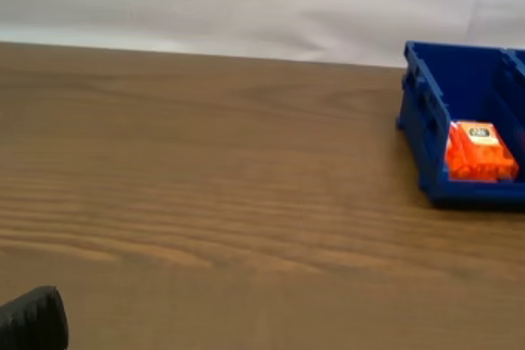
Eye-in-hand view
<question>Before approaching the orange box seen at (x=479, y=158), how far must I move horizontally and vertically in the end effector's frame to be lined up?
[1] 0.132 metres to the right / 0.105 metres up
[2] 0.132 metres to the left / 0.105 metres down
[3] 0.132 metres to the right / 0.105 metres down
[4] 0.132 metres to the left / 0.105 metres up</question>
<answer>[3]</answer>
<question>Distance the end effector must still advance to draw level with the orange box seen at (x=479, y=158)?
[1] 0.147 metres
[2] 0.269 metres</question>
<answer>[2]</answer>
